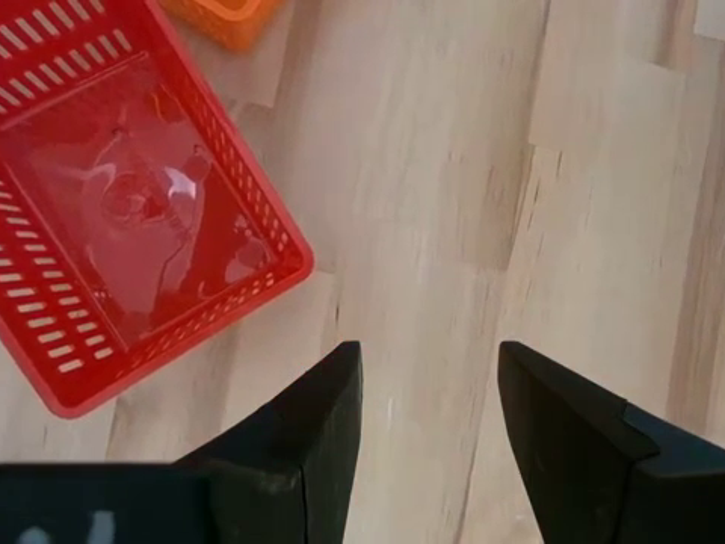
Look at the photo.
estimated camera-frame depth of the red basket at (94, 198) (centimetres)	23.8
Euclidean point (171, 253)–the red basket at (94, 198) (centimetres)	4.3
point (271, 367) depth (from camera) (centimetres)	24.5
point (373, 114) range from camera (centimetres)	25.7
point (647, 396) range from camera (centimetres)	26.6
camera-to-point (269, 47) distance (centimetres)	25.3
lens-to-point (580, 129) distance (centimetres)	26.8
